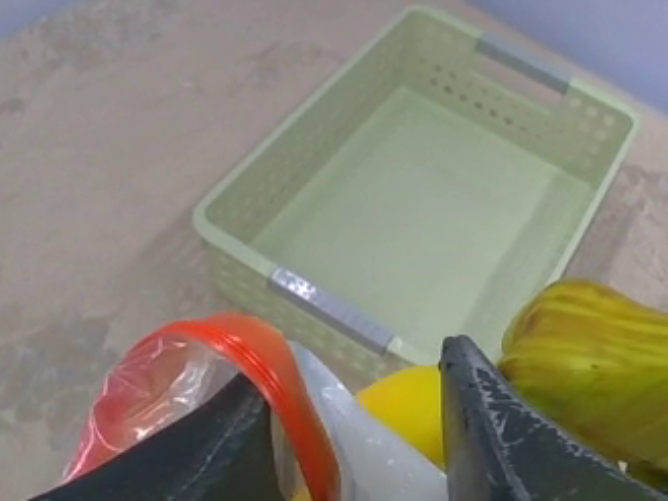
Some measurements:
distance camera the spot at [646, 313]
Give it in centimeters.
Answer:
12.2 cm
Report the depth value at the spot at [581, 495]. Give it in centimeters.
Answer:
7.6 cm
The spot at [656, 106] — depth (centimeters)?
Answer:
76.8 cm
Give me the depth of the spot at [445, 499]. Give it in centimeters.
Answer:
14.2 cm
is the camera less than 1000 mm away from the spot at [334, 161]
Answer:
Yes
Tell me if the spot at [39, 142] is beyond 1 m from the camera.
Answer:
No
